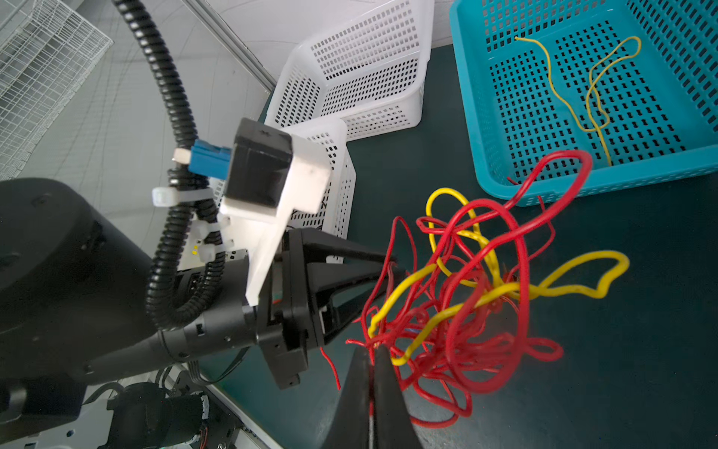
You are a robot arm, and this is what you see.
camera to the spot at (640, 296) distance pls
25 centimeters

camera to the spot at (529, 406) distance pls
26 centimeters

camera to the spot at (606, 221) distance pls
29 centimeters

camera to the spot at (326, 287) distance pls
17 centimeters

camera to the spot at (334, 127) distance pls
43 centimeters

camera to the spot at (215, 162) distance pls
12 centimeters

